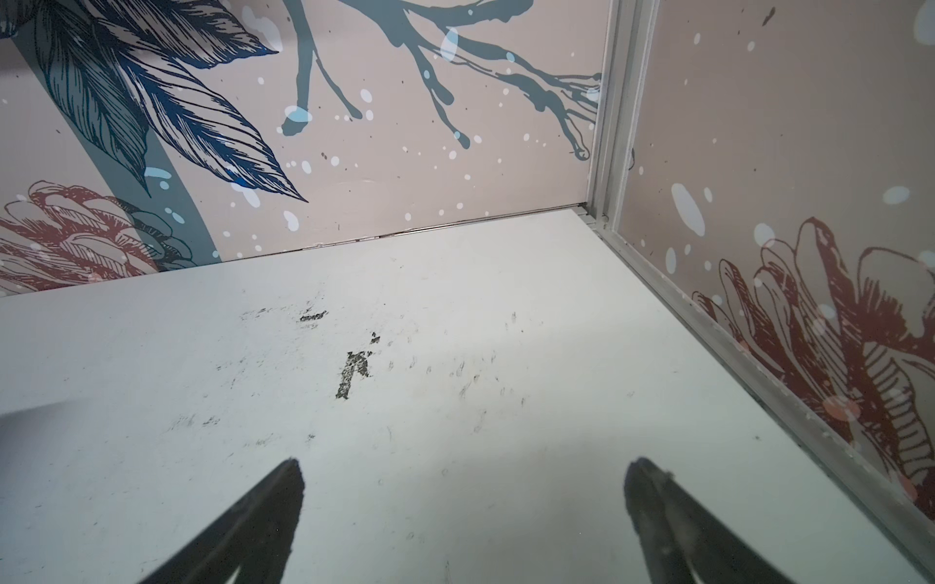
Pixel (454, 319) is 0 millimetres above the tabletop.
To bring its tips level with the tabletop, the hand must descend 110 millimetres.
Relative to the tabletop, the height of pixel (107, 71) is 205 millimetres.
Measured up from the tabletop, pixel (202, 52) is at 211 millimetres.
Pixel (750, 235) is 49 millimetres above the tabletop.
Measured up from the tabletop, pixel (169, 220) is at 44 millimetres.
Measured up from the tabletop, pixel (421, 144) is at 94 millimetres.
